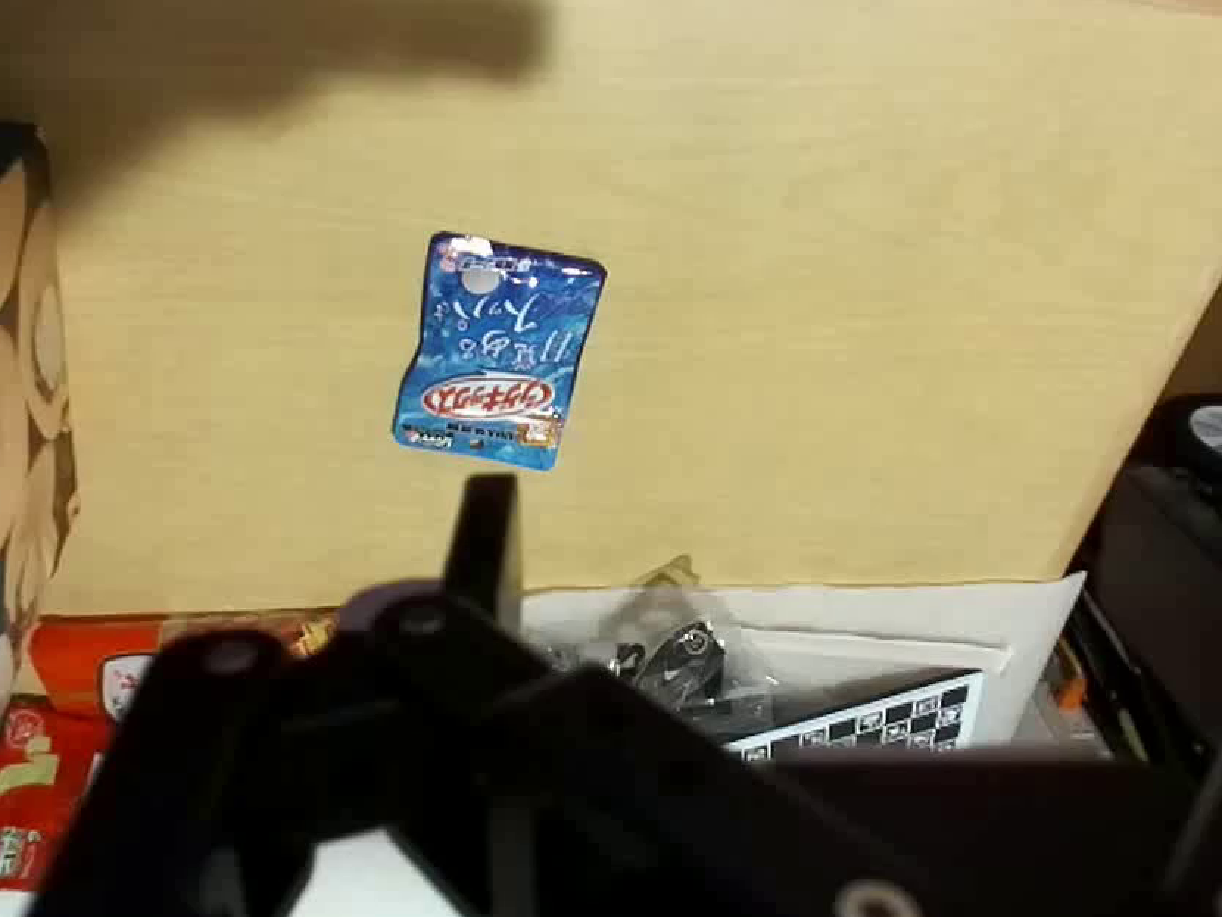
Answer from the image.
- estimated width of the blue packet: 80 millimetres
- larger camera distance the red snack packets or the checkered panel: The checkered panel
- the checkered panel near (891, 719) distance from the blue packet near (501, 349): 393 millimetres
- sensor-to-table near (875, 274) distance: 543 millimetres
